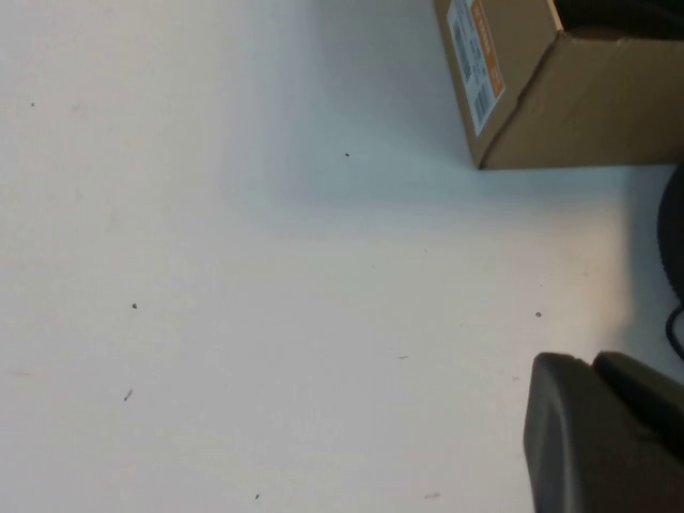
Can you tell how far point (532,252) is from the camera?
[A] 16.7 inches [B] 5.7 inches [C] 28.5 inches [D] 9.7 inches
[A]
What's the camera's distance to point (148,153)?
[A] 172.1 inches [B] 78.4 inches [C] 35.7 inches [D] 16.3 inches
[D]
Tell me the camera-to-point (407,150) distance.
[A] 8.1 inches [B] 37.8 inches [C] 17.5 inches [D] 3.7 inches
[C]
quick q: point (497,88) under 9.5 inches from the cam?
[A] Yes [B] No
[B]
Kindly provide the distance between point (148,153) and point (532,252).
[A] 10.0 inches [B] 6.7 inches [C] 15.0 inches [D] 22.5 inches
[A]
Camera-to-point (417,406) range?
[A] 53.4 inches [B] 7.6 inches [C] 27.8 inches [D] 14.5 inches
[D]
